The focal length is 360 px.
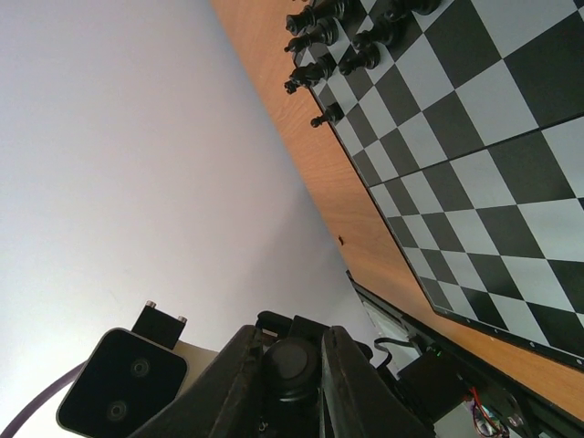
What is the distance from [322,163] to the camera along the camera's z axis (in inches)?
18.47

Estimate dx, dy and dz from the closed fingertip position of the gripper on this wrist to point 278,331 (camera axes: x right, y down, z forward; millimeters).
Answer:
(-8, 28, 94)

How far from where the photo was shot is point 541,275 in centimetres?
18.6

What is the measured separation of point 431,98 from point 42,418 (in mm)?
737

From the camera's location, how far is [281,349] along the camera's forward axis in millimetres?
92

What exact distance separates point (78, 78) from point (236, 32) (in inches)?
11.00

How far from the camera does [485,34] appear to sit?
0.469 feet

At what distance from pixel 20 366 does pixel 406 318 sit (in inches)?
24.66

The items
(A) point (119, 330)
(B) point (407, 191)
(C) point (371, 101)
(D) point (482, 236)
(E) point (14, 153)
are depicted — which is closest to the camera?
(A) point (119, 330)

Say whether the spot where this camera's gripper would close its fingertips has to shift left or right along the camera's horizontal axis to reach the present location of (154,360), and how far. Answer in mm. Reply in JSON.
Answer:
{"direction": "left", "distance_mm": 64}

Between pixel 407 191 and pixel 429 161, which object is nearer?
pixel 429 161

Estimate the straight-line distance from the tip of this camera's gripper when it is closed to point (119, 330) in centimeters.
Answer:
10.4

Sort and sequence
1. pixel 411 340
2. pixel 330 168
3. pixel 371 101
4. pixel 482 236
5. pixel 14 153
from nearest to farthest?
pixel 482 236 < pixel 371 101 < pixel 330 168 < pixel 411 340 < pixel 14 153

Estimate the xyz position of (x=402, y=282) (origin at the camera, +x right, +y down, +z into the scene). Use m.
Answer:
(0.134, 0.078, 0.430)

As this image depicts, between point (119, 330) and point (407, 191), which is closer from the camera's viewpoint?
point (119, 330)

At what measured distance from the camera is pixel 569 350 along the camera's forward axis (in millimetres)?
197

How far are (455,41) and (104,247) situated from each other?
605 millimetres

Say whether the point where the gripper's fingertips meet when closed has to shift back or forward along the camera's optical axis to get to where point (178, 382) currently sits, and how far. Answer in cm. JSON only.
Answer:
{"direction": "forward", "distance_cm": 6.8}

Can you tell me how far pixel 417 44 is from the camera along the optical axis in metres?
0.180

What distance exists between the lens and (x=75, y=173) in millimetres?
583

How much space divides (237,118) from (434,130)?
482 millimetres

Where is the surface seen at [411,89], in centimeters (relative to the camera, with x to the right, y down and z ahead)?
(6.9, -7.3, 20.3)

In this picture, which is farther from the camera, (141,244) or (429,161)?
(141,244)

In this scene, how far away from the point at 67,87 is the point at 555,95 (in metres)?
0.658

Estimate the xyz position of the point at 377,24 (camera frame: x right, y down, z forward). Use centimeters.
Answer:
(4.6, -10.3, 18.8)

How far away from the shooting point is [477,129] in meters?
0.174

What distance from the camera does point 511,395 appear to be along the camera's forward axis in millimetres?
314
